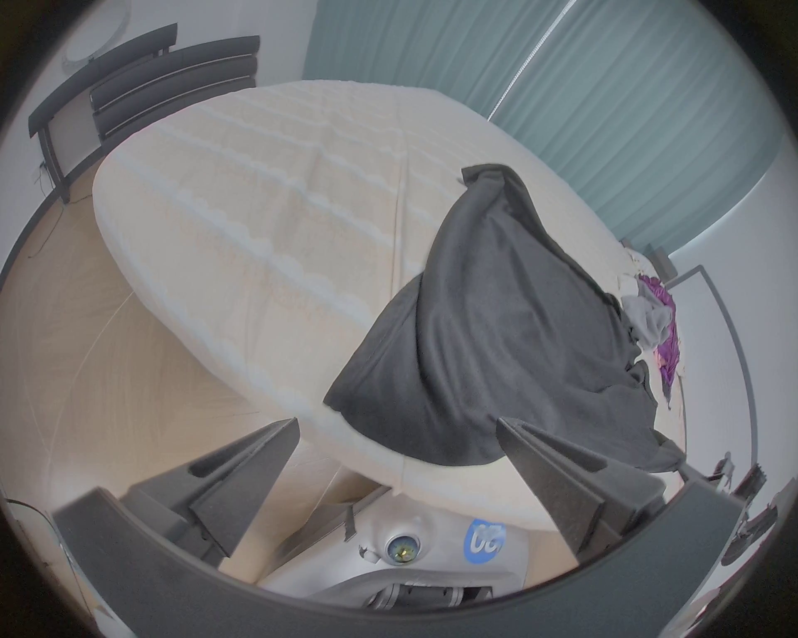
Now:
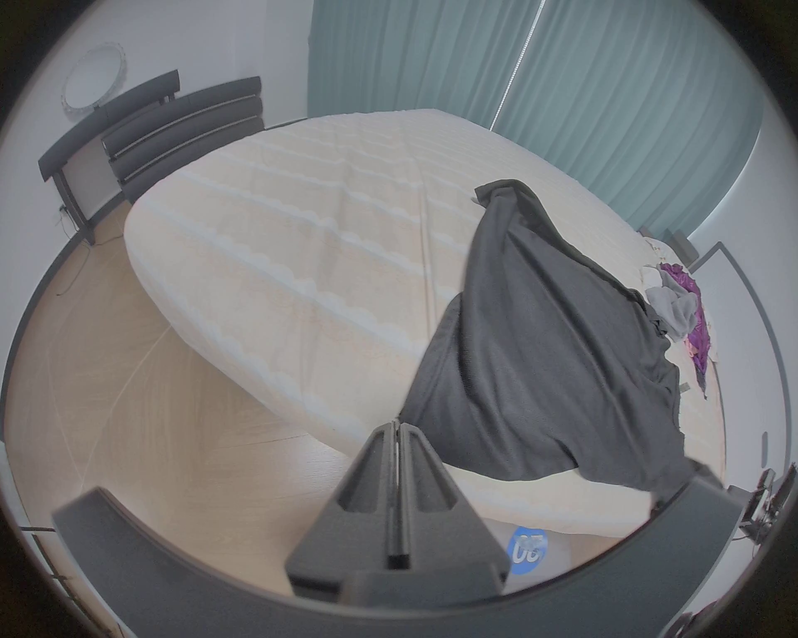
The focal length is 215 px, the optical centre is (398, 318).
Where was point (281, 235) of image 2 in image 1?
[245, 191]
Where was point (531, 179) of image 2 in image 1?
[521, 169]
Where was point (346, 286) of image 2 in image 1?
[305, 250]
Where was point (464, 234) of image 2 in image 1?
[442, 211]
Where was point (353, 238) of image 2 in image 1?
[321, 200]
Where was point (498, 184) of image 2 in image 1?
[487, 167]
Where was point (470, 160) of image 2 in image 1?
[461, 142]
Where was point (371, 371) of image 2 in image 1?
[322, 344]
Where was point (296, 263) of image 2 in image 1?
[256, 222]
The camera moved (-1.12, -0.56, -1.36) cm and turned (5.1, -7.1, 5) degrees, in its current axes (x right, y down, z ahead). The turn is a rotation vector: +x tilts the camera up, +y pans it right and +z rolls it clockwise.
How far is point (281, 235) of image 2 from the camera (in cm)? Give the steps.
Match in image 1: (245, 191)
Lens distortion: too large to triangulate
Depth by eye ~ 19.2 cm
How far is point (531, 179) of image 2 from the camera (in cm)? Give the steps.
Match in image 1: (521, 169)
Lens distortion: too large to triangulate
Depth by eye ~ 49.6 cm
